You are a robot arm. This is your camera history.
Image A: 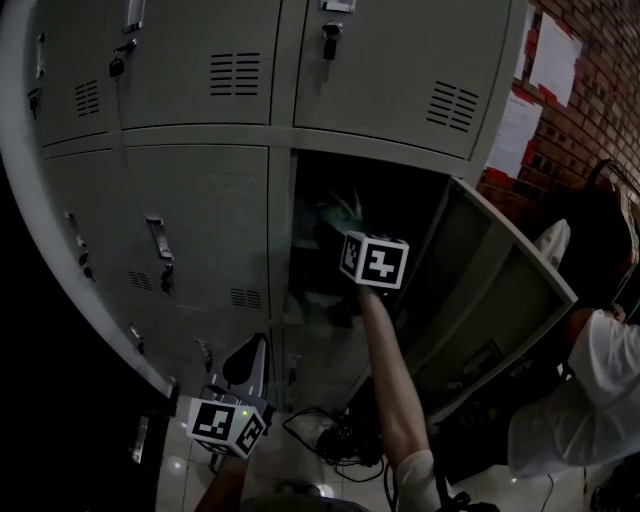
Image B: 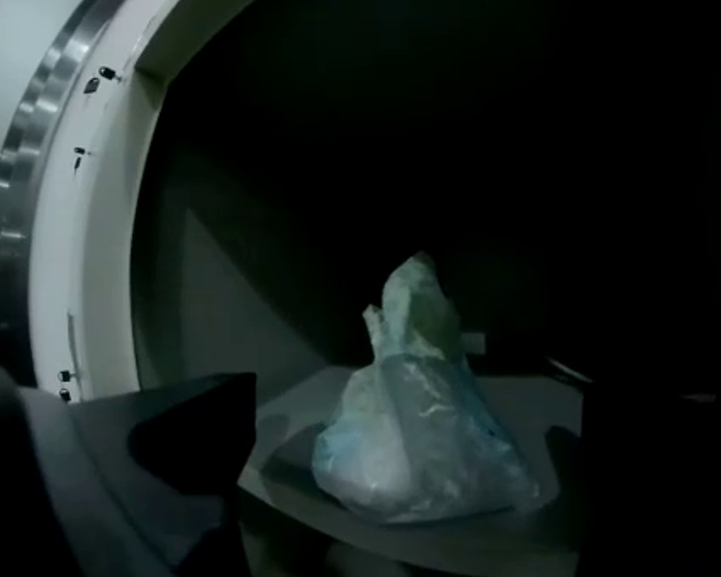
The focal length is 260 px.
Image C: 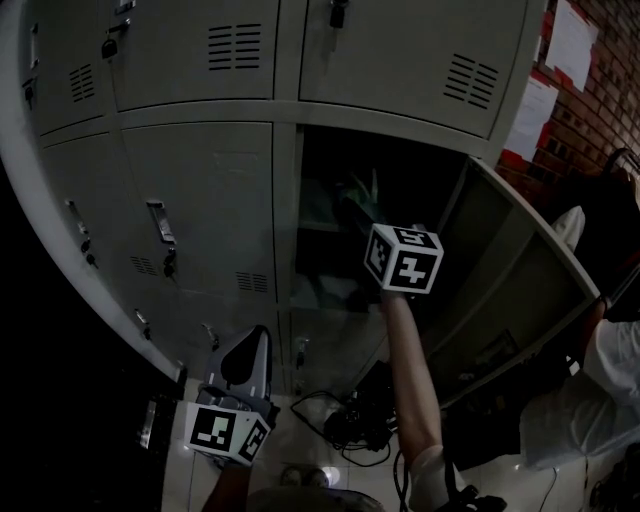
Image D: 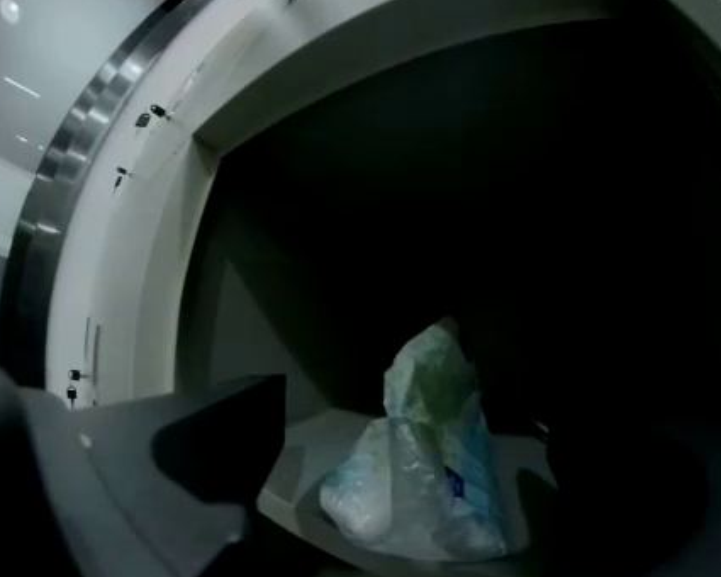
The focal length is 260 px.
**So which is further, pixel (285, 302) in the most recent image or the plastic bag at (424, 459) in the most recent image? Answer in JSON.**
{"value": "pixel (285, 302) in the most recent image"}

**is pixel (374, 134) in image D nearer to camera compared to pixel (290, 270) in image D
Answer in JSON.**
{"value": true}

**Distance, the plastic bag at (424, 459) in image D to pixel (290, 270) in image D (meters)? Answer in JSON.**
{"value_m": 0.183}

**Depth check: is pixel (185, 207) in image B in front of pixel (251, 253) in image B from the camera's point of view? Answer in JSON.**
{"value": true}

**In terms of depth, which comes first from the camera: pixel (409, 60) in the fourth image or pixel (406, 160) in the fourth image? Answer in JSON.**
{"value": "pixel (409, 60) in the fourth image"}

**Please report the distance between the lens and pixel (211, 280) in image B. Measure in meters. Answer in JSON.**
{"value_m": 0.158}

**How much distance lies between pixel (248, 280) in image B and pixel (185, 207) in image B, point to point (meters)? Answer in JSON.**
{"value_m": 0.067}

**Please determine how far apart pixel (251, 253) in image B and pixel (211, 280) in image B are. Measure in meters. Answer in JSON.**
{"value_m": 0.039}

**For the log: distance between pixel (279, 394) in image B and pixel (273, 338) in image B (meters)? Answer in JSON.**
{"value_m": 0.045}

